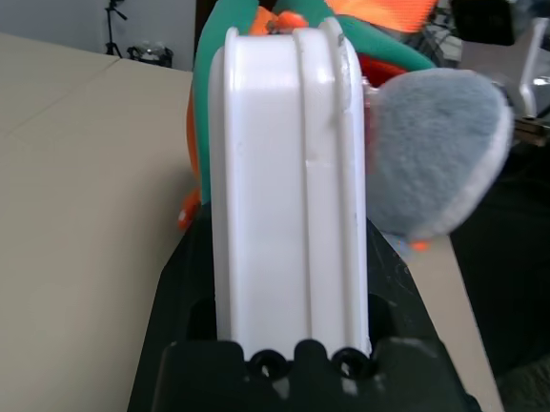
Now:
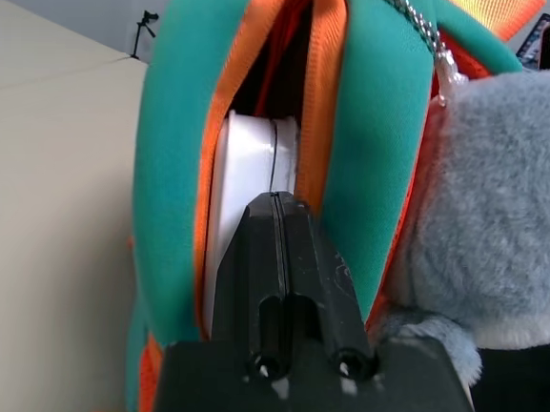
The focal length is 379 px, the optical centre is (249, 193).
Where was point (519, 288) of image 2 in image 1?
[423, 204]
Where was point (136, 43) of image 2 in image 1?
[110, 29]
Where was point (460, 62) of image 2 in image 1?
[382, 66]
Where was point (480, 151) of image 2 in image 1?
[393, 132]
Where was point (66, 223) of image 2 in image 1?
[125, 221]
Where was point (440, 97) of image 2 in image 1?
[366, 102]
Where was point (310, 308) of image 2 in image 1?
on the gripper
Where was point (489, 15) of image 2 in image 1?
[401, 19]
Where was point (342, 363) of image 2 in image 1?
on the gripper
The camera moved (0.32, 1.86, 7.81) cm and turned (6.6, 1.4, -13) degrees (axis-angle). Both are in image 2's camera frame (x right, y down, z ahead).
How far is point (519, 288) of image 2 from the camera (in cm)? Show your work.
Same point in image 1: (423, 204)
Lens distortion: small
Without the rotation = (423, 204) rotated by (-6.6, -1.4, 13) degrees = (403, 286)
Disparity in x = 403 - 519 = -116 px
Pixels from centre = 403 - 249 = 154 px
Depth = (focal length × move right - pixels from centre × move ahead) / disparity = (379 × 0.32 - 154 × 7.81) / (-116) = (121.28 - 1202.74) / (-116) = -1081.46 / (-116) = 9.3 cm
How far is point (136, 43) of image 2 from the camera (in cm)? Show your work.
Same point in image 1: (110, 29)
Lens distortion: small
Without the rotation = (110, 29) rotated by (-6.6, -1.4, 13) degrees = (140, 51)
Disparity in y = 51 - 43 = 8 px, too small to triangulate
Estimated depth ≈ 243.6 cm
